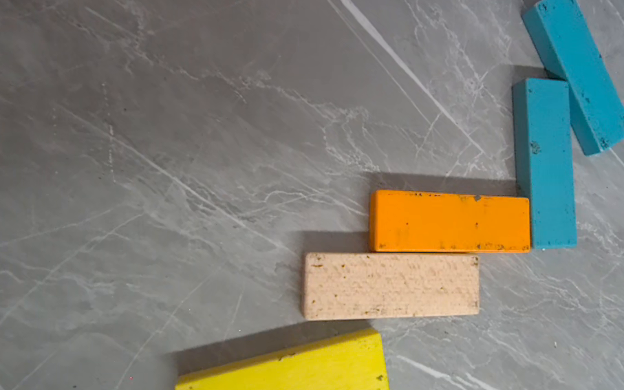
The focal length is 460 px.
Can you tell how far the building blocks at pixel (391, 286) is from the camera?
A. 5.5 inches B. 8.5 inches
B
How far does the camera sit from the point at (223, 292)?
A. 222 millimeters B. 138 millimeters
A
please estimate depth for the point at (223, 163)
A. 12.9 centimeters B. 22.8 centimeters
B
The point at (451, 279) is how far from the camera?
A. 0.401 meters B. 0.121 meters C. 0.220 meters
C
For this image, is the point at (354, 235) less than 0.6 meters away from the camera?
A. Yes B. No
A
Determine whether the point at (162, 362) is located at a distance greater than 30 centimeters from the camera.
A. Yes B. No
B
